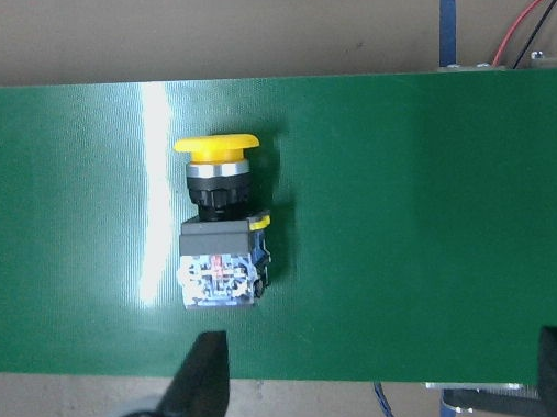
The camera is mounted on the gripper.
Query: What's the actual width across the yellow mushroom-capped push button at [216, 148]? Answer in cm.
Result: approximately 1.3 centimetres
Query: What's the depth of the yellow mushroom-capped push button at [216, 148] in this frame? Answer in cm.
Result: approximately 24.1 centimetres
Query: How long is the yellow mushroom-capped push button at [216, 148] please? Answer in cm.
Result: approximately 3.3 centimetres
